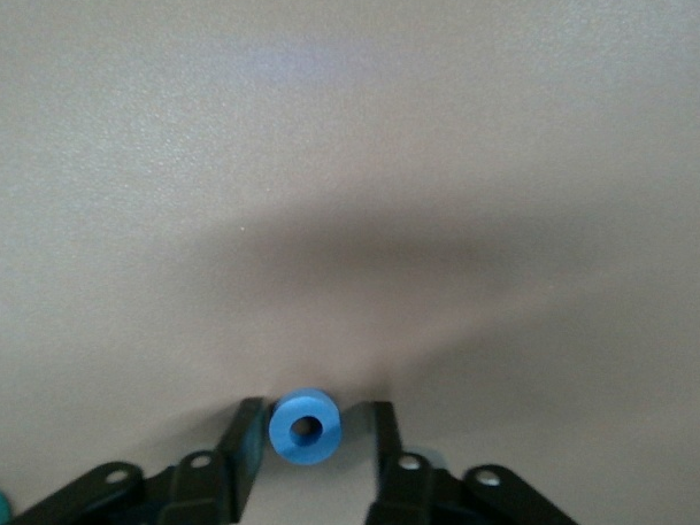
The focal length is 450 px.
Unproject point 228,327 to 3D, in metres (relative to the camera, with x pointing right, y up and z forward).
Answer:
(-0.042, -0.022, 0.152)

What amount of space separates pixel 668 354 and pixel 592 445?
0.146 feet

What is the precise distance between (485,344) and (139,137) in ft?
0.45

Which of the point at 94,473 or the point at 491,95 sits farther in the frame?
the point at 491,95

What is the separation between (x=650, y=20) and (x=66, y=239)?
20.6cm

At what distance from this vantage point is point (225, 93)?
141 mm

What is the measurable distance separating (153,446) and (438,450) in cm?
10.3

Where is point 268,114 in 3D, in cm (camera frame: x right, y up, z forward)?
(-2.6, 4.8, 14.3)

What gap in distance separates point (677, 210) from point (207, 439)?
0.19m

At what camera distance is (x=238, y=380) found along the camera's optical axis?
155mm

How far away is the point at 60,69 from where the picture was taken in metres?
0.14

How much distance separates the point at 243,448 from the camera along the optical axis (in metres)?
0.13

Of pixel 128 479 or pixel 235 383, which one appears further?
pixel 235 383

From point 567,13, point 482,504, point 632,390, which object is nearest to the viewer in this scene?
point 482,504

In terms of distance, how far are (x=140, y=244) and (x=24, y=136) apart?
0.157 ft

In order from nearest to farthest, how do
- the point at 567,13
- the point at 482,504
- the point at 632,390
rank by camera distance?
1. the point at 482,504
2. the point at 567,13
3. the point at 632,390

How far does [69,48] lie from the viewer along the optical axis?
136 mm

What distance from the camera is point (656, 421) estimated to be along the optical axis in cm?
16.9

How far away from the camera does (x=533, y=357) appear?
0.530 feet

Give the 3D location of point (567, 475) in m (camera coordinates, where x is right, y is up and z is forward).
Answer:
(0.084, -0.082, 0.170)

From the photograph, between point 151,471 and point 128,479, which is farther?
point 151,471

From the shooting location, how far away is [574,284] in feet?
0.52

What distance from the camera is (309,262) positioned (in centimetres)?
15.1
